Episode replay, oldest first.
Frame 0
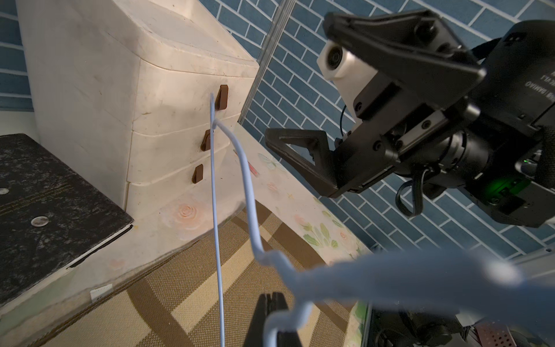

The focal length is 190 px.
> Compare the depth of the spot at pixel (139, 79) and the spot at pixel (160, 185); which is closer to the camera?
the spot at pixel (139, 79)
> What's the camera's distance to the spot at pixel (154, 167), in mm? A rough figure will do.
about 278 mm
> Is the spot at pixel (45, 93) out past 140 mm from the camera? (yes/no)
yes
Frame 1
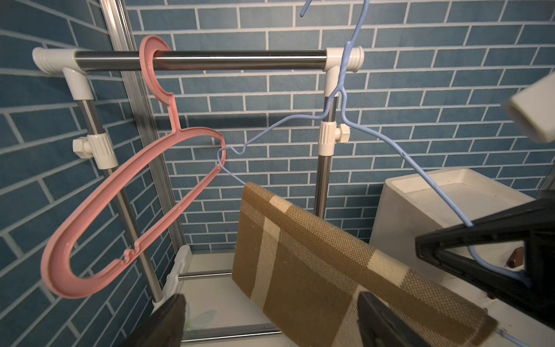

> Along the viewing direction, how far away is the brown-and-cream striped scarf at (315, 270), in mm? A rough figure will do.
about 232 mm
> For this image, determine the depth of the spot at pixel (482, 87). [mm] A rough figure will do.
about 502 mm
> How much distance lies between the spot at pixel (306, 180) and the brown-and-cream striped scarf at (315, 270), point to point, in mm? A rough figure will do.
about 396 mm
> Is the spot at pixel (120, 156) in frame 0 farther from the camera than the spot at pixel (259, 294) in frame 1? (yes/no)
no
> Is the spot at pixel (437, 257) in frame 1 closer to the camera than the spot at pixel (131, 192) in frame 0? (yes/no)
yes
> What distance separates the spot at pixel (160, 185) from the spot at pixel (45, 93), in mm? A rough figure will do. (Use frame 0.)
about 171 mm
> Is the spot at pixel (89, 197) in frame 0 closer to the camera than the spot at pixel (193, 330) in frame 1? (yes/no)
yes
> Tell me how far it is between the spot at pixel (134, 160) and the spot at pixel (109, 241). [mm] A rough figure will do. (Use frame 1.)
about 291 mm
